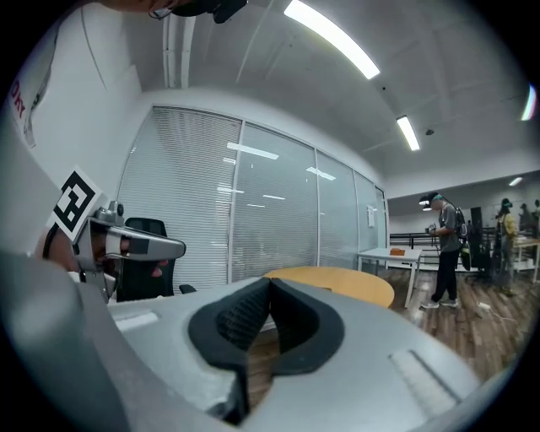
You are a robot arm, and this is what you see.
(1) From where this photo was taken, how far away is the spot at (199, 112)? Round it.
Solution: 111 cm
(2) is the table near (346, 281) behind the spot at (226, 271) depth-wise
Return a boolean.
Solution: False
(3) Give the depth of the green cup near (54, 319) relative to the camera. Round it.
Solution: I can't see the green cup here.
